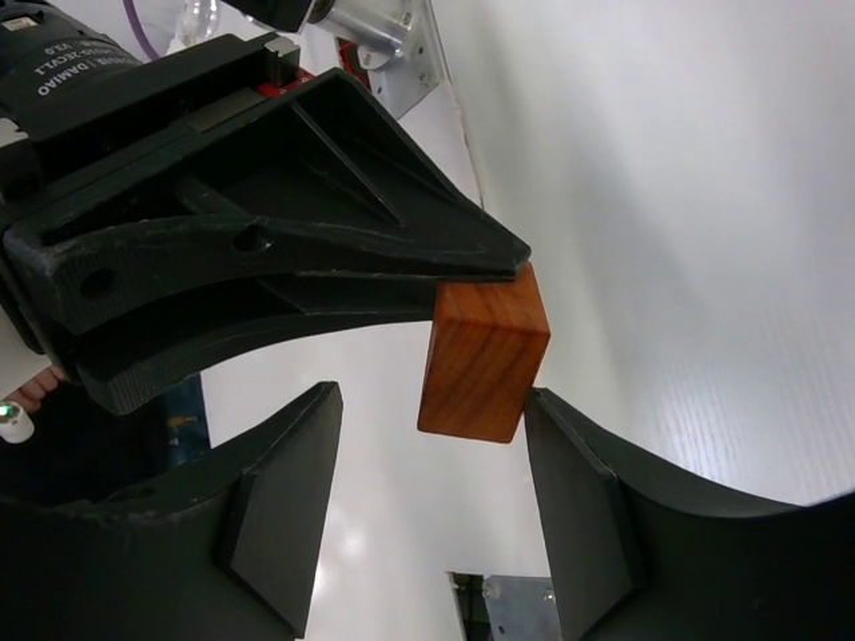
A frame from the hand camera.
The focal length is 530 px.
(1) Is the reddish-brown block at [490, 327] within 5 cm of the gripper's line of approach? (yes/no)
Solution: Yes.
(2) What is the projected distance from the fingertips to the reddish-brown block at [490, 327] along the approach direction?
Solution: Around 0.6 cm.
